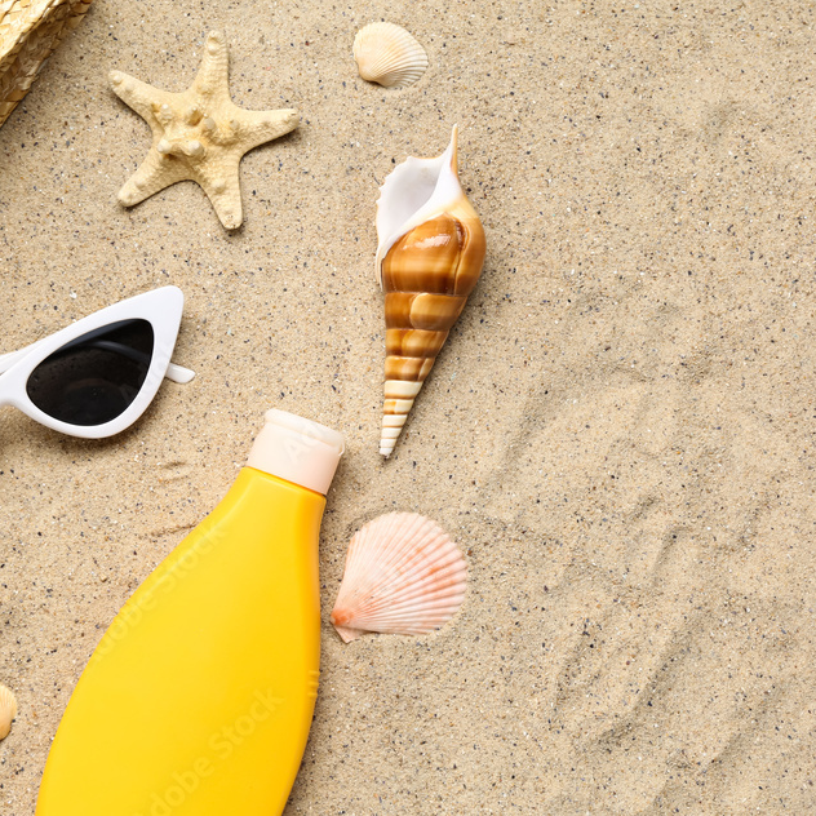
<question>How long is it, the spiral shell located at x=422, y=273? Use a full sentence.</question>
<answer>At its longest, the spiral shell located at x=422, y=273 measures roughly 11.9 centimeters.</answer>
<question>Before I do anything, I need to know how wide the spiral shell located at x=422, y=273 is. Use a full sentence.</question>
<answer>The spiral shell located at x=422, y=273 measures 3.7 centimeters across.</answer>
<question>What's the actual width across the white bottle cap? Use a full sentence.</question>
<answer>The white bottle cap is approximately 3.0 centimeters in width.</answer>
